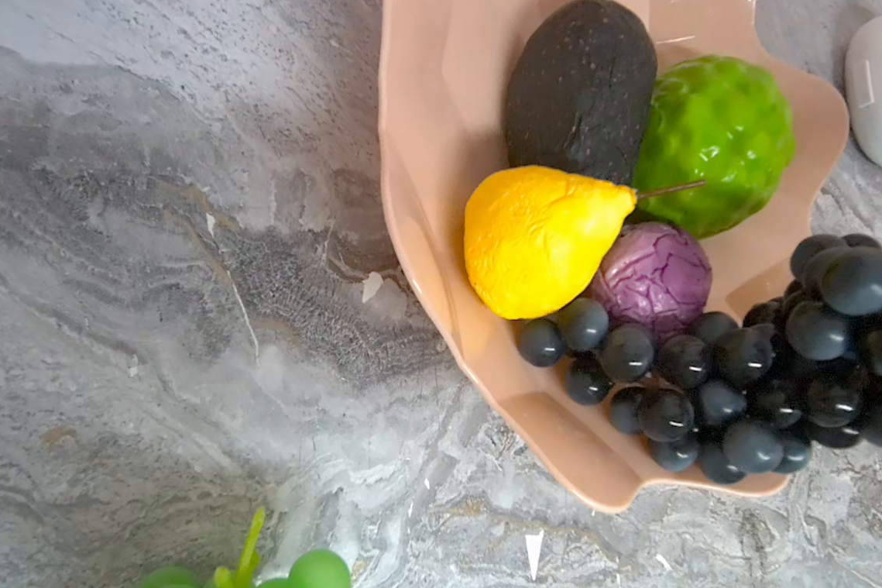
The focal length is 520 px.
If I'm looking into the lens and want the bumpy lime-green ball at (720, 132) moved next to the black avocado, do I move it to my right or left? right
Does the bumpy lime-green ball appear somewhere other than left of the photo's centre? yes
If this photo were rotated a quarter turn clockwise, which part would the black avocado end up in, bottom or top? bottom
